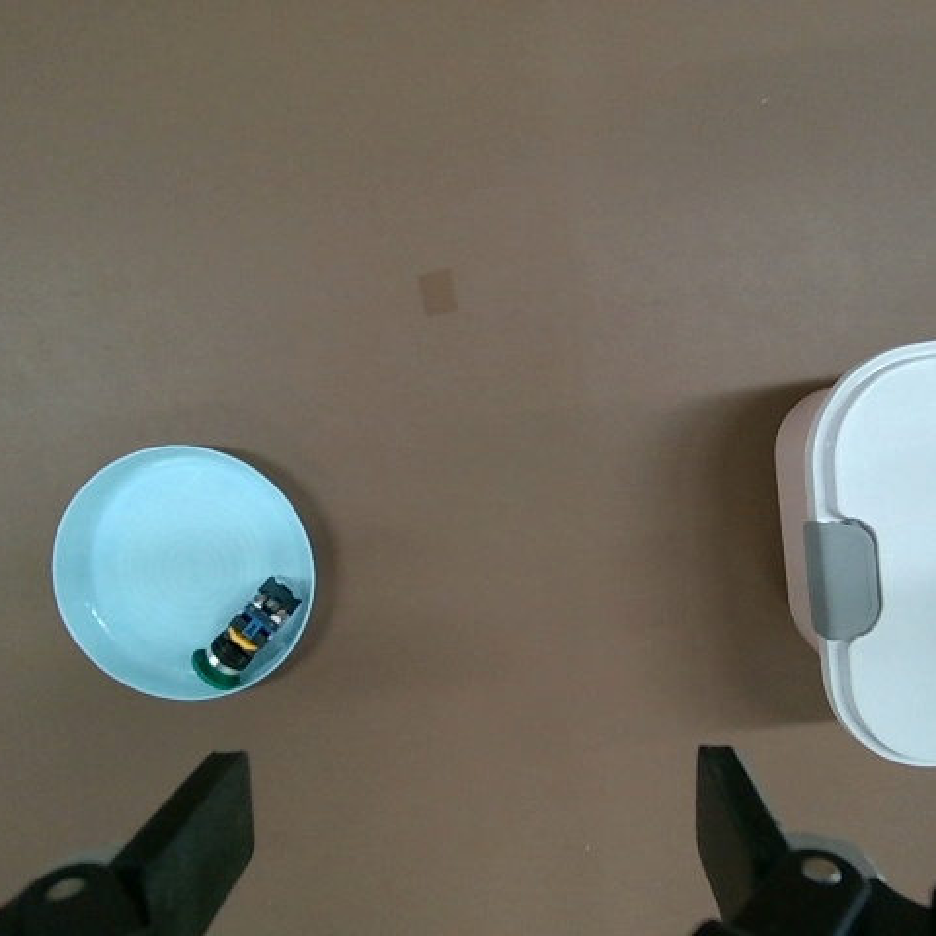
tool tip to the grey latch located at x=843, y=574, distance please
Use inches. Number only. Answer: 12
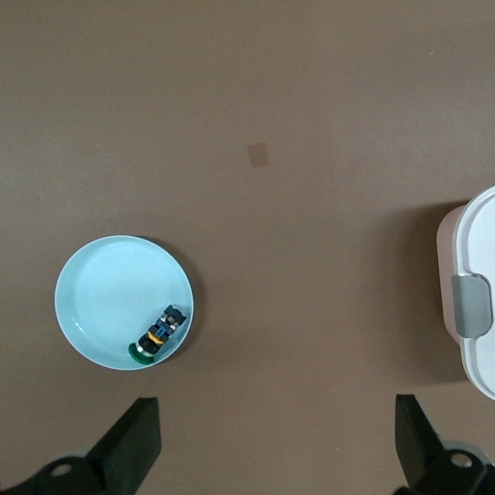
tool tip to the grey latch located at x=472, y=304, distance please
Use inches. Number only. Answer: 12
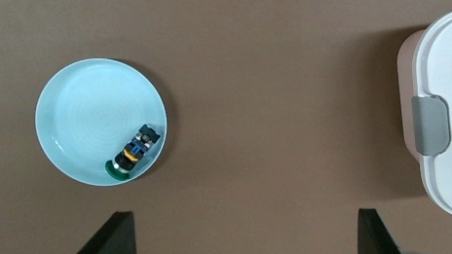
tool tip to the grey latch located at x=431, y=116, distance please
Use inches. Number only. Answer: 12
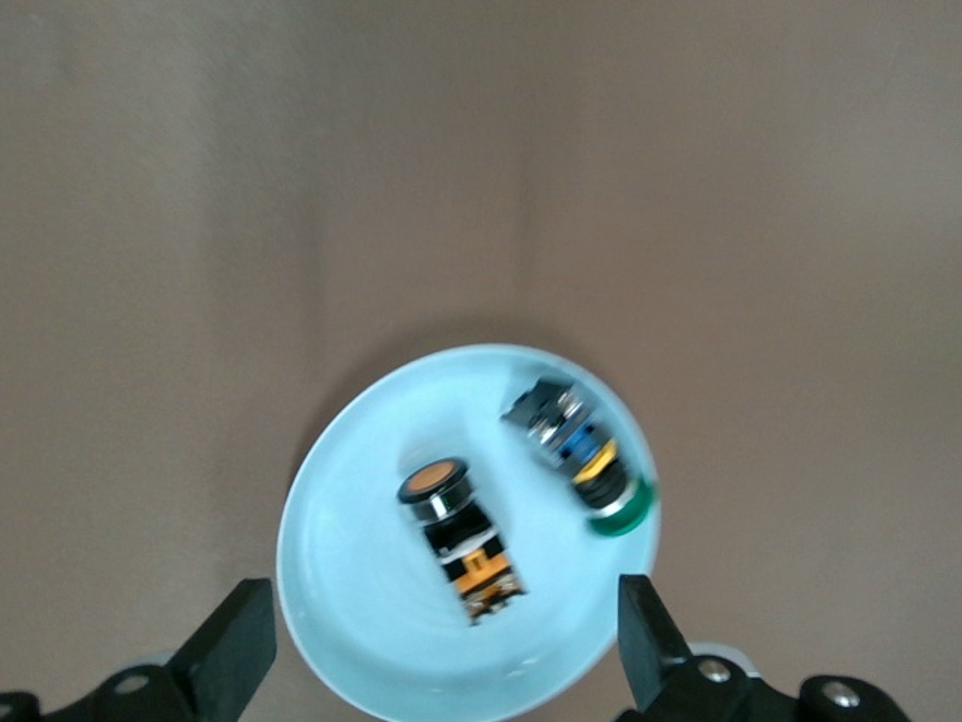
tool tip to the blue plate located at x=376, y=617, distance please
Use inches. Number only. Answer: 5
